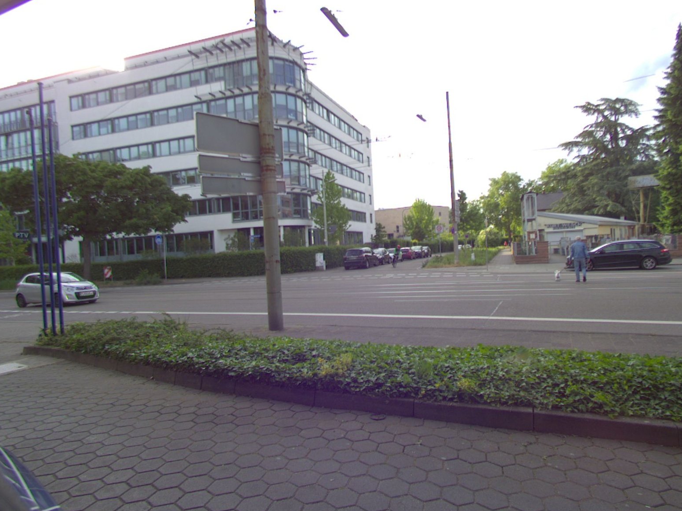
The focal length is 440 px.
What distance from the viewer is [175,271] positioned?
115ft

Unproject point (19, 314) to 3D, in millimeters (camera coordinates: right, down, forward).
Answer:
(-12402, 2214, 17603)

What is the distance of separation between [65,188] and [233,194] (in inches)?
1065

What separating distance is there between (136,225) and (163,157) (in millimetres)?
17125

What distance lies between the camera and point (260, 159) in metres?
9.39

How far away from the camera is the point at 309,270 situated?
33803 millimetres

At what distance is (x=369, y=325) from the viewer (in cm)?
1016

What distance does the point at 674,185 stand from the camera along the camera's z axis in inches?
1479

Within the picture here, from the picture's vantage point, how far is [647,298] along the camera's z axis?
36.9ft

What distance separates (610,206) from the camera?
61104 millimetres

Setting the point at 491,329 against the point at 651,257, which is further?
the point at 651,257

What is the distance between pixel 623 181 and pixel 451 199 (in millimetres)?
50029

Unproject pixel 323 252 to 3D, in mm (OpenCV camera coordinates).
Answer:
(-1389, -210, 35228)

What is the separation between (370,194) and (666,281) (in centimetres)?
5999

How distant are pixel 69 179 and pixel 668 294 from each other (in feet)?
110

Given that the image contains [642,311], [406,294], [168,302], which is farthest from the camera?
[168,302]

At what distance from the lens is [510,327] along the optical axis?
29.7 ft

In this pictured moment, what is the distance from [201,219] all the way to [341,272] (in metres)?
18.0

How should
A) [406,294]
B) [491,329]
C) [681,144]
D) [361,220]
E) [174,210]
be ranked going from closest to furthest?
[491,329] → [406,294] → [174,210] → [681,144] → [361,220]

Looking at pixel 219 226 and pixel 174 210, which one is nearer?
pixel 174 210

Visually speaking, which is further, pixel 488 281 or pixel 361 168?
pixel 361 168

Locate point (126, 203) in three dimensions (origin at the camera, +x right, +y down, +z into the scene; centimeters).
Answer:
(-1710, -408, 3590)

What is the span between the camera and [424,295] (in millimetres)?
15017
